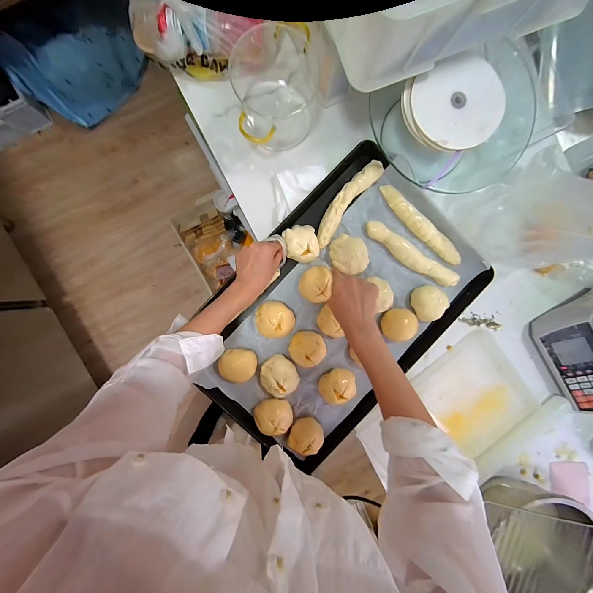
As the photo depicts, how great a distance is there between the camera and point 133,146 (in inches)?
51.25

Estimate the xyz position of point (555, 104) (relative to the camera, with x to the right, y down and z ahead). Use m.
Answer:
(0.558, -0.414, 0.553)

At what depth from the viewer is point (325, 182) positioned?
52.0cm

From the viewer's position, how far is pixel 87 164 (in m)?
1.304

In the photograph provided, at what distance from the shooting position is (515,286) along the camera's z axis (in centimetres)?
57.6

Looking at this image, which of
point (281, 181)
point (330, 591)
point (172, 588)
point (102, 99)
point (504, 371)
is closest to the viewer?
point (172, 588)

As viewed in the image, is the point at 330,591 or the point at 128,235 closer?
the point at 330,591

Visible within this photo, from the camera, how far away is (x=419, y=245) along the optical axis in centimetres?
56.0

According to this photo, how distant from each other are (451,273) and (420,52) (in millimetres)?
378

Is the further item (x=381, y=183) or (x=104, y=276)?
(x=104, y=276)

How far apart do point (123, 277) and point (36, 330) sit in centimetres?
39.0

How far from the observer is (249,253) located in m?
0.455

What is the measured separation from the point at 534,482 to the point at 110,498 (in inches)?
33.89

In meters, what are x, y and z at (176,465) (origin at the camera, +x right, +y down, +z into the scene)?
(-0.103, 0.145, 0.221)

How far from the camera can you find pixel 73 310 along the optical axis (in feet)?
4.192

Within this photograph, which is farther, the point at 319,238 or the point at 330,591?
the point at 319,238

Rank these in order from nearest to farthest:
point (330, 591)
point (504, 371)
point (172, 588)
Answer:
point (172, 588), point (330, 591), point (504, 371)

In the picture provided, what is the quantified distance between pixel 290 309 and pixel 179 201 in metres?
1.106

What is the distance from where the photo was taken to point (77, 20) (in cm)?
100.4

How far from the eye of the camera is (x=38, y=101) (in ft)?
3.926

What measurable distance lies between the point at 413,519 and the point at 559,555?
55.2cm

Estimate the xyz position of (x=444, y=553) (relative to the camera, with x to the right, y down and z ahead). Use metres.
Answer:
(0.133, 0.231, 0.231)

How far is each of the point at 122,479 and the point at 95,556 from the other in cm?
5.3
